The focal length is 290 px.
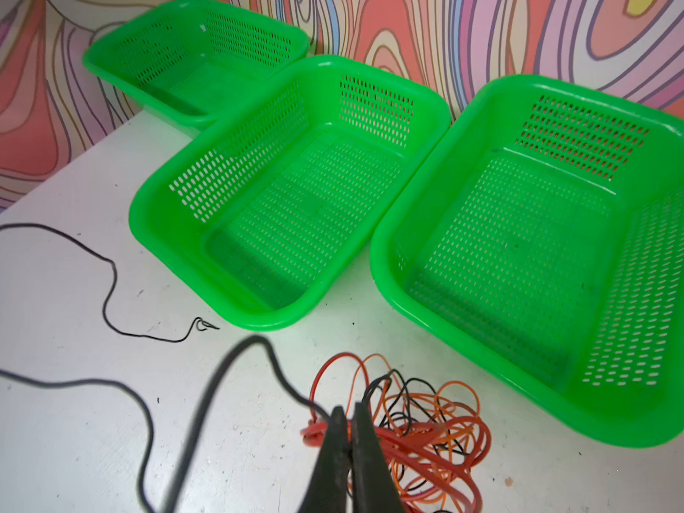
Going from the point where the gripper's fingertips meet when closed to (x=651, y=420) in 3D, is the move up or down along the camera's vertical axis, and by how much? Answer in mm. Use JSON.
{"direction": "down", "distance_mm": 58}

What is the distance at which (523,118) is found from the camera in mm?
411

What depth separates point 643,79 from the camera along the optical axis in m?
0.333

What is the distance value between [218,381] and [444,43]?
0.536 meters

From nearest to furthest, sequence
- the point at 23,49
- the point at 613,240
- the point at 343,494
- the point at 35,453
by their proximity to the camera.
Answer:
the point at 343,494 < the point at 35,453 < the point at 613,240 < the point at 23,49

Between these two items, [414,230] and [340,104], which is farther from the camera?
[340,104]

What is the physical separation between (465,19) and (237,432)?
0.566m

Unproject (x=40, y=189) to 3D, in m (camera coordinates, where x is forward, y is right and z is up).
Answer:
(0.502, -0.521, 0.109)

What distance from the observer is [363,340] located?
336 mm

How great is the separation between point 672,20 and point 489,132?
188 millimetres

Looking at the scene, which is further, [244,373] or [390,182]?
[390,182]

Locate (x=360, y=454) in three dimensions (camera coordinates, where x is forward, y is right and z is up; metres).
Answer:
(0.071, 0.005, -0.046)

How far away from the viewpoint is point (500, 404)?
294 mm

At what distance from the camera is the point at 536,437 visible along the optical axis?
27.8cm

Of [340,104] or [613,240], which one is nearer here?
[613,240]

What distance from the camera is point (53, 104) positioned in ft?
1.730

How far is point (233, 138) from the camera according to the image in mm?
403

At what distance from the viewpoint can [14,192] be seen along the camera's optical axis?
20.95 inches

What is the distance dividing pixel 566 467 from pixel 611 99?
1.297ft

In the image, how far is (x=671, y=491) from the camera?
252 mm

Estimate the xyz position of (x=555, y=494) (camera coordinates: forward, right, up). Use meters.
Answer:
(0.258, 0.193, -0.201)

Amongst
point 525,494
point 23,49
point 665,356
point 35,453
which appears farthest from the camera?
point 23,49

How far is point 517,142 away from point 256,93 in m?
0.396

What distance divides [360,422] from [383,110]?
44.4cm

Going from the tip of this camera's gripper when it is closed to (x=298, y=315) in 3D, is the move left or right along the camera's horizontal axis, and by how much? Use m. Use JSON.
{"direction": "left", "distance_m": 0.039}

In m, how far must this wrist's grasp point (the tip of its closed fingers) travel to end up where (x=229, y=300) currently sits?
0.207

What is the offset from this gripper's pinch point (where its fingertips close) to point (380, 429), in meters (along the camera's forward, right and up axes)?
(0.057, 0.020, -0.035)
